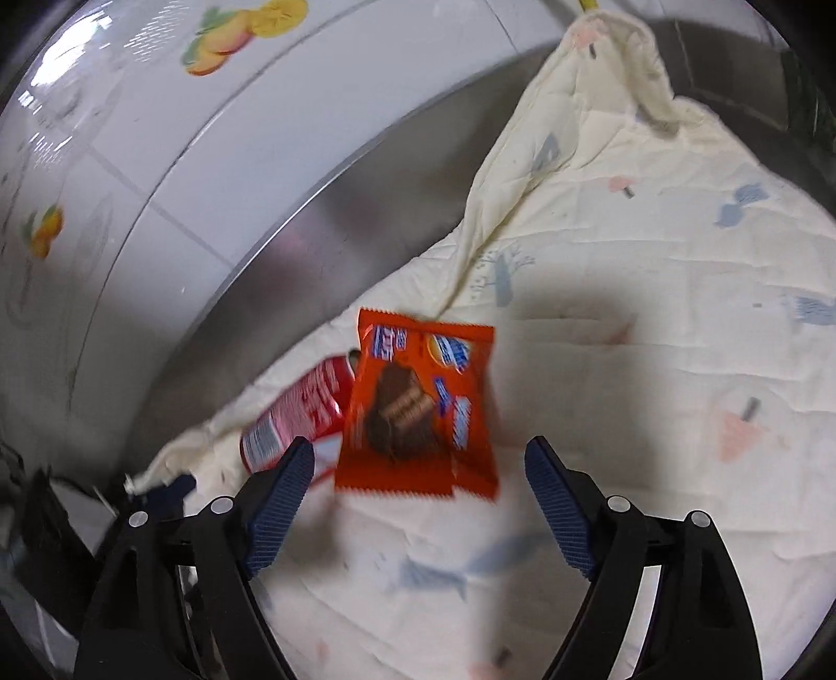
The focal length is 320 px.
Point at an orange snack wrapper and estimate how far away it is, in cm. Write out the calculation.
Position in the image: (416, 430)
Edge pixels: (351, 399), (482, 407)
Span in the image = sqrt((482 - 351)^2 + (407 - 399)^2) = 131 px
Real span ≈ 6.7 cm
Distance = focal length * real span / span in the image = 320 * 6.7 / 131 = 16.4 cm
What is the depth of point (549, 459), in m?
0.094
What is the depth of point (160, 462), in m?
0.258
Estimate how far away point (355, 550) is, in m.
0.186
